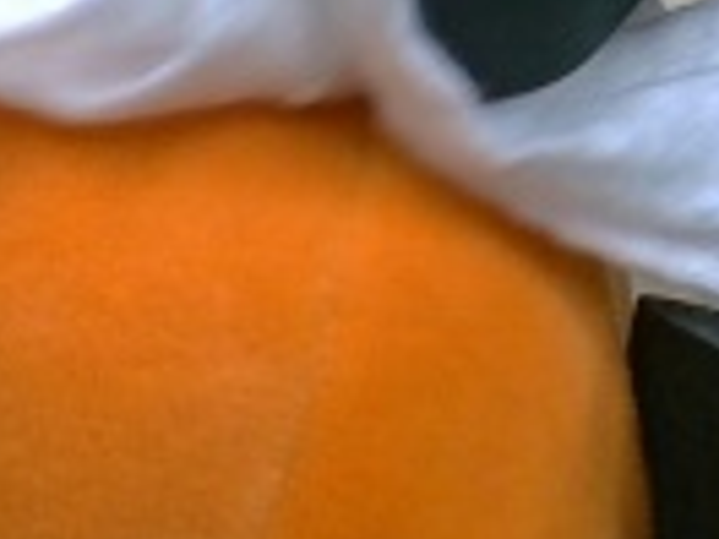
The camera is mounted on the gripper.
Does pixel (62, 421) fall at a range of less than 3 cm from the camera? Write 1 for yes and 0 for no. 0
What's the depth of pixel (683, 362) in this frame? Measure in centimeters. I'd estimate 9.5 cm.
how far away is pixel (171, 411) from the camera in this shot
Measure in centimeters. I'd say 7.1 cm.
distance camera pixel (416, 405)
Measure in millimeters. Roughly 77 mm from the viewpoint.
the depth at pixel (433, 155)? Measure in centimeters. Pixel (433, 155) sits about 9.5 cm away.
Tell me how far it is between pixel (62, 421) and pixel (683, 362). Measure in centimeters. They're about 4.8 cm apart.
